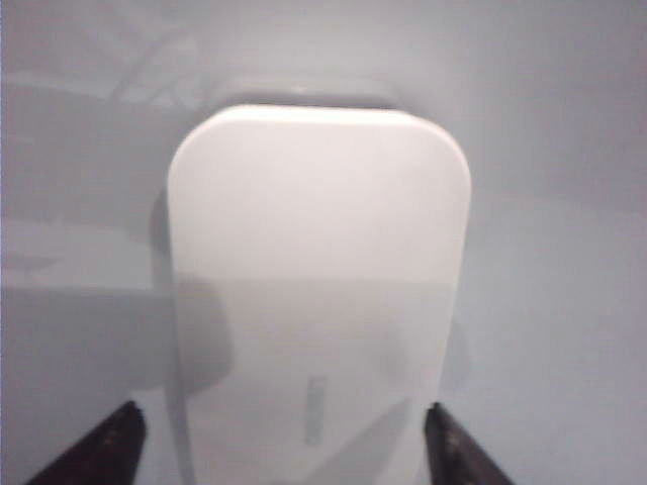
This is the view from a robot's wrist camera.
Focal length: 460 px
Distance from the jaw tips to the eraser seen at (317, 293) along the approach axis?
0.019 metres

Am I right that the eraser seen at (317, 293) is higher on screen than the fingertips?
yes

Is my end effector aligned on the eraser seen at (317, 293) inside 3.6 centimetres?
yes

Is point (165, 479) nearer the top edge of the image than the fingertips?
no

